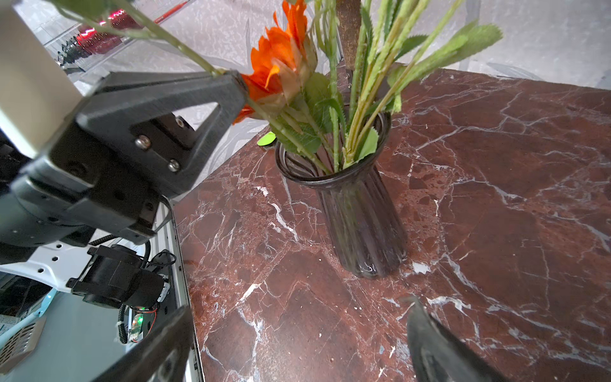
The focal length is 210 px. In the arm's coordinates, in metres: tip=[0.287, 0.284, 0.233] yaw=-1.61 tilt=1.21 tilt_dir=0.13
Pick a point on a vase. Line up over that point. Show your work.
Vase: pixel (368, 236)
Spot straight below the gripper: (377, 362)
Gap right in the picture ~ 0.027 m (measured in the arm's xy plane; from this camera angle, the point appears left of the landing spot)
Gap up in the picture ~ 0.091 m
Picture right, in the arm's axes = (cos(yaw), sin(yaw)) = (cos(-1.61), sin(-1.61)) = (-0.039, -0.999)
Picture up, in the arm's axes = (-sin(yaw), cos(yaw)) = (0.999, -0.039)
Move = gap right * picture right + gap up * picture up = 0.027 * (-0.039, -0.999) + 0.091 * (0.999, -0.039) = (0.090, -0.031) m
Target = tip + move = (0.287, 0.284) + (0.090, -0.031) = (0.377, 0.253) m
Distance to move = sqrt(0.090**2 + (-0.031)**2) = 0.095 m
Already lined up (within 0.02 m)? 0.095 >= 0.02, so no
